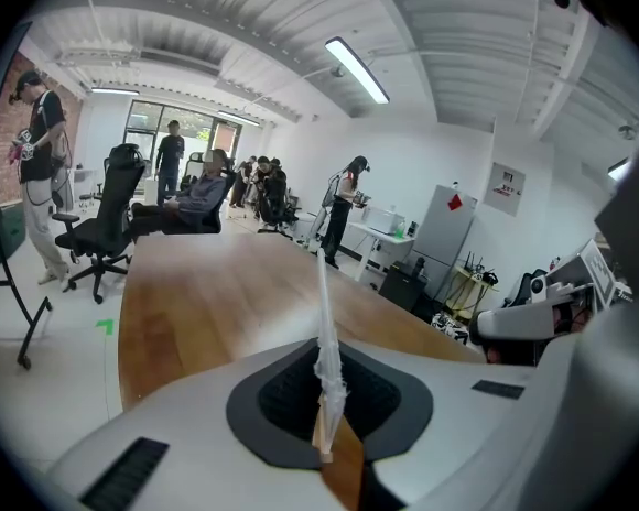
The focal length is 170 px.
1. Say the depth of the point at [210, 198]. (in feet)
Along the camera's viewing axis, the point at [210, 198] is 4.3 feet out.
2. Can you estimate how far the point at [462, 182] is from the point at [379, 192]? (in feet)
The direct distance between the point at [379, 192] and the point at [462, 182] works out to 4.7 feet.
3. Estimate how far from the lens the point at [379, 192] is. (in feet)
The distance between the lens and the point at [379, 192] is 9.5 feet.
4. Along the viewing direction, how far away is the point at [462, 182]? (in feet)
In this image, the depth of the point at [462, 182] is roughly 6.5 feet.
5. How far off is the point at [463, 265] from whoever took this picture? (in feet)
Seen from the camera, the point at [463, 265] lies at a depth of 6.2 feet.
